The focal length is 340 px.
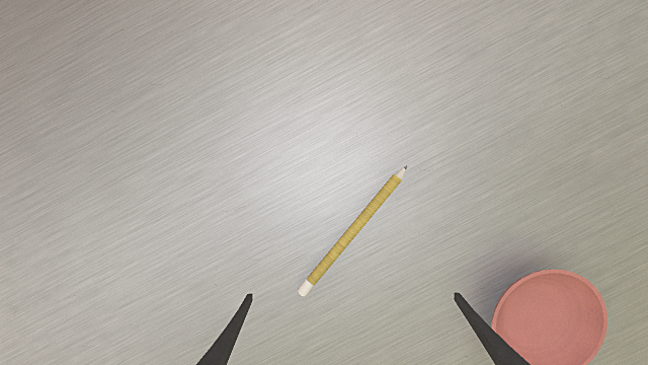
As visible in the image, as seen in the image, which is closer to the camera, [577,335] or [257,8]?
[257,8]

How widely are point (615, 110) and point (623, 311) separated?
0.170 meters

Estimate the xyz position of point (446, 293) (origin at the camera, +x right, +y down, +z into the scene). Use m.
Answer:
(0.102, 0.092, 0.283)

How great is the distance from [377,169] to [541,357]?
0.206 m

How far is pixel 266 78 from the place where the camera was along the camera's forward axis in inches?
10.30

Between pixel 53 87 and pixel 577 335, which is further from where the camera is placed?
pixel 577 335

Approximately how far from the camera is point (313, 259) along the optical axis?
0.277m

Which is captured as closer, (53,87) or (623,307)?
(53,87)

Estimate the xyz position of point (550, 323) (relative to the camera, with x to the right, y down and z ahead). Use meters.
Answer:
(0.189, 0.118, 0.284)

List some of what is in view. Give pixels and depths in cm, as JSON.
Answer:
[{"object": "bowl", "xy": [552, 318], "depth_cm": 28.4}, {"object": "pen", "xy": [351, 232], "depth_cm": 26.7}]

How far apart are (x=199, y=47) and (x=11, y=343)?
11.22 inches

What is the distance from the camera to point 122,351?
281 millimetres

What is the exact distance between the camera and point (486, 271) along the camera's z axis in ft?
0.926

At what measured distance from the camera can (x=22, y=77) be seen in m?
0.257

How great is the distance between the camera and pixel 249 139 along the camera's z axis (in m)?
0.266

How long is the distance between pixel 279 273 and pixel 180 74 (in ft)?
0.570

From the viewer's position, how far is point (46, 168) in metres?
0.264

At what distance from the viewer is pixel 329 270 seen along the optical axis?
279mm
